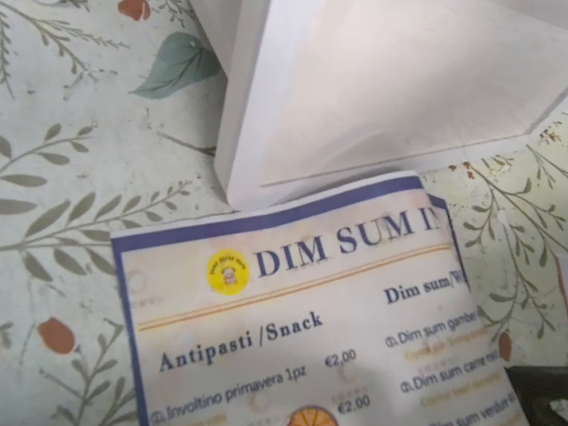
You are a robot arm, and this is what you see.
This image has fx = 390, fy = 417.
Measured point to point, the surface at column 336, row 160 and the surface at column 78, row 287 are 8 centimeters apart.
The surface at column 473, row 64 has a depth from the camera of 12 centimeters.
The camera is separated from the surface at column 241, row 263 by 12 centimeters.
The Euclidean distance from the surface at column 473, row 64 to the surface at column 282, row 240 measures 8 centimeters.
